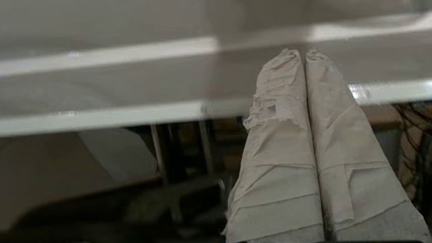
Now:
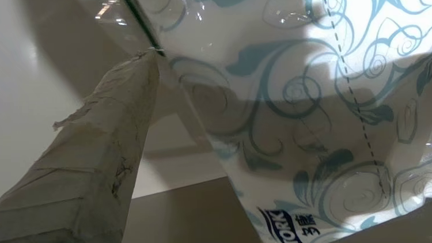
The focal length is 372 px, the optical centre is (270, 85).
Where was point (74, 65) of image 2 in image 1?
out of view
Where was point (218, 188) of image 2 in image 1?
out of view
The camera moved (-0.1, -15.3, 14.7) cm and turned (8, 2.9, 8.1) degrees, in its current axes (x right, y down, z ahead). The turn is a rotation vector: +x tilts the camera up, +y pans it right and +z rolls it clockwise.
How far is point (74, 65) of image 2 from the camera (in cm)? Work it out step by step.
Match in image 1: out of view, so can't triangulate
Depth ≈ 20.8 cm
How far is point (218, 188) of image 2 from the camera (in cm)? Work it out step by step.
Match in image 1: out of view, so can't triangulate
Depth ≈ 25.2 cm
